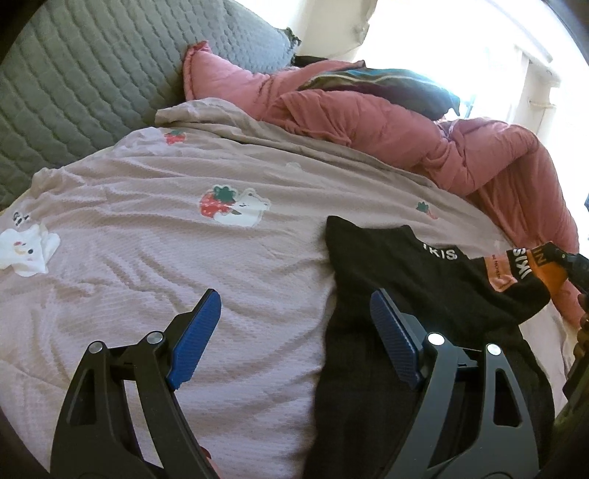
How far off is the spot at (359,184) from whoever took this picture? Answer: The spot at (359,184) sits about 0.452 metres away.
Need depth of the spot at (457,240) from the camera. Answer: Estimated at 0.384 metres.
From the camera, how far is the spot at (261,266)? Answer: It's roughly 0.223 metres from the lens.
